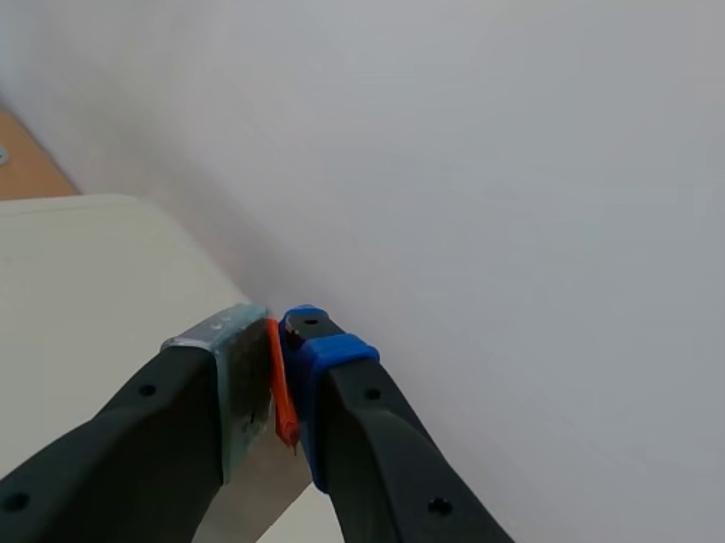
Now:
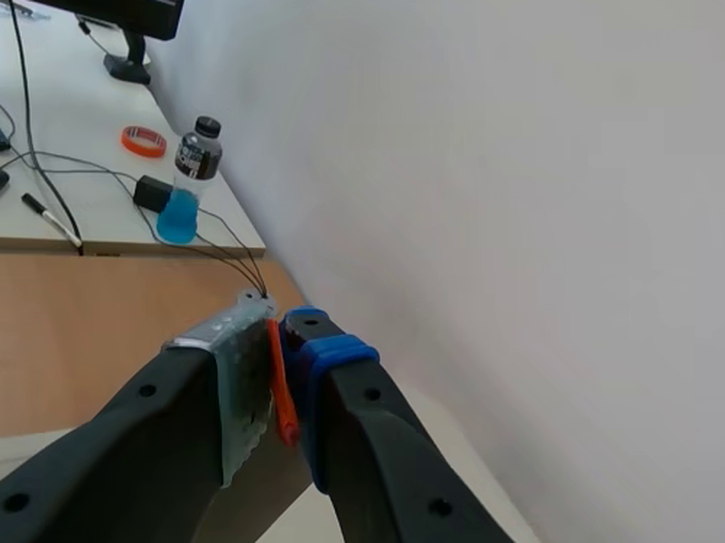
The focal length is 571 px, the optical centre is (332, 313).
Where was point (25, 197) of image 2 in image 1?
out of view
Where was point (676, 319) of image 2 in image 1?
[364, 113]
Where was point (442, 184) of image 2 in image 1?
[160, 2]
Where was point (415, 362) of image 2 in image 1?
[158, 195]
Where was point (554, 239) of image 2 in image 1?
[264, 50]
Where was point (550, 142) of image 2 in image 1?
out of view
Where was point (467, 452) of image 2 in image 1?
[193, 252]
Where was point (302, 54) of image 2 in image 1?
out of view
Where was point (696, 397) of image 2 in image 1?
[383, 181]
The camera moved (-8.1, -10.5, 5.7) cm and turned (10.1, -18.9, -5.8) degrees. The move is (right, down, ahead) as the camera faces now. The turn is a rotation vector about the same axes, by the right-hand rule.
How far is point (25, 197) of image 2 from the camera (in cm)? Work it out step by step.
Match in image 1: out of view, so can't triangulate
Estimated depth ≈ 89.2 cm
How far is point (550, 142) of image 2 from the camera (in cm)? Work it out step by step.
Match in image 1: out of view, so can't triangulate
Estimated depth ≈ 65.7 cm
